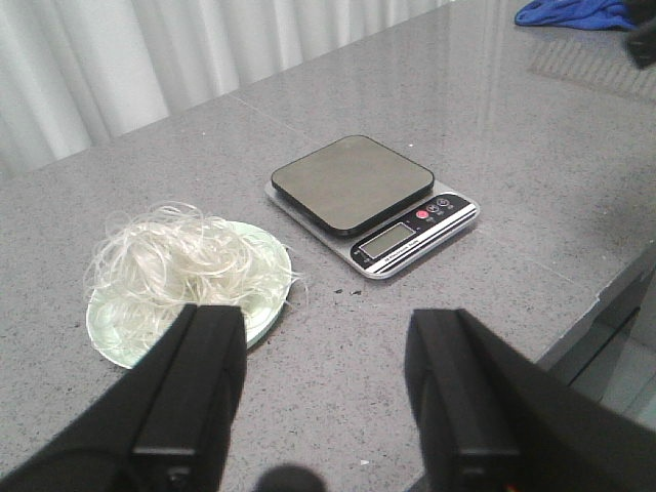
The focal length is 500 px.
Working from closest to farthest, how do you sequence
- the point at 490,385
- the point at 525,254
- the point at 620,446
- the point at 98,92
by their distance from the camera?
the point at 620,446
the point at 490,385
the point at 525,254
the point at 98,92

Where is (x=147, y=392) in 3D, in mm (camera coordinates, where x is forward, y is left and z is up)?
(83, 30, -28)

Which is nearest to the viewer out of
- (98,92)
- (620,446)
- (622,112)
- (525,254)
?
(620,446)

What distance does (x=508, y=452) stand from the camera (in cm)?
7.7

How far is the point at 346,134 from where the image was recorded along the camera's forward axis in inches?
27.14

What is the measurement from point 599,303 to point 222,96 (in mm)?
635

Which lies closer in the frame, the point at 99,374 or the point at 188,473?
the point at 188,473

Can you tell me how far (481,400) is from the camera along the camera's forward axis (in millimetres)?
87

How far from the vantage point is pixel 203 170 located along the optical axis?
656mm

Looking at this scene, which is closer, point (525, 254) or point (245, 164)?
point (525, 254)

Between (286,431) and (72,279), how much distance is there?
29.2cm

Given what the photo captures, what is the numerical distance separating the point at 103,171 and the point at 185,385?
0.67 meters

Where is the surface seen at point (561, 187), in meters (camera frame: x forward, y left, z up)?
(0.546, -0.250, 0.039)

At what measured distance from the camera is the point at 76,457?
2.70 inches

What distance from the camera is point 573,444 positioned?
2.61 inches

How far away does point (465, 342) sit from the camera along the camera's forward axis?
101 mm

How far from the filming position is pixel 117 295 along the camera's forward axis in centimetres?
41.1

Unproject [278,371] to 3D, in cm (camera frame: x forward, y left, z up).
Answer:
(40.1, 4.0, -11.8)

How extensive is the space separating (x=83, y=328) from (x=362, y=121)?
1.449 ft

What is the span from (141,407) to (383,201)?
0.43m

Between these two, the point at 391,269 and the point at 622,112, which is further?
the point at 622,112

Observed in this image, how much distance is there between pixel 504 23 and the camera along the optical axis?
95.2cm

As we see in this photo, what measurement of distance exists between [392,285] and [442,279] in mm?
46
